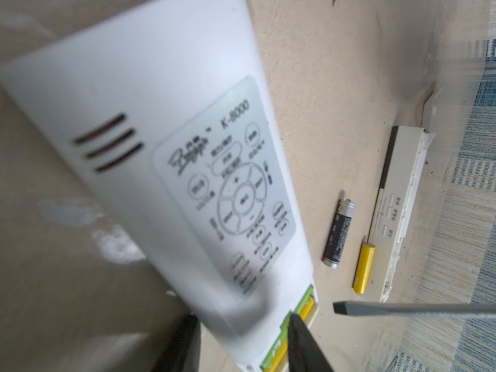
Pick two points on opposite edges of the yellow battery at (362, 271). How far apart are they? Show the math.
Real size: about 4.5 cm
Edge pixels: (358, 293), (369, 242)
Apparent size = sqrt((369 - 358)^2 + (293 - 242)^2) = 52 px
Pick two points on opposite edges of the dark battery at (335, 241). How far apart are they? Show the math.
Real size: about 4.2 cm
Edge pixels: (328, 265), (348, 199)
Apparent size = sqrt((348 - 328)^2 + (265 - 199)^2) = 69 px
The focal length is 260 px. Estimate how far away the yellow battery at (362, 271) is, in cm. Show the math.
Distance from the camera = focal length * real size / apparent size = 260 * 4.5 / 52 = 22.5 cm
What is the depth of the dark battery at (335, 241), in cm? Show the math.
Distance from the camera = focal length * real size / apparent size = 260 * 4.2 / 69 = 15.8 cm
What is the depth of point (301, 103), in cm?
11.4
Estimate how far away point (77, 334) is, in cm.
6.8
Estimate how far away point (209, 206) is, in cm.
6.5
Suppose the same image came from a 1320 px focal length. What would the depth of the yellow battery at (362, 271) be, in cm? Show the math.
Distance from the camera = focal length * real size / apparent size = 1320 * 4.5 / 52 = 114.2 cm
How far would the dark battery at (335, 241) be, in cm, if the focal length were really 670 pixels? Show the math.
Distance from the camera = focal length * real size / apparent size = 670 * 4.2 / 69 = 40.8 cm
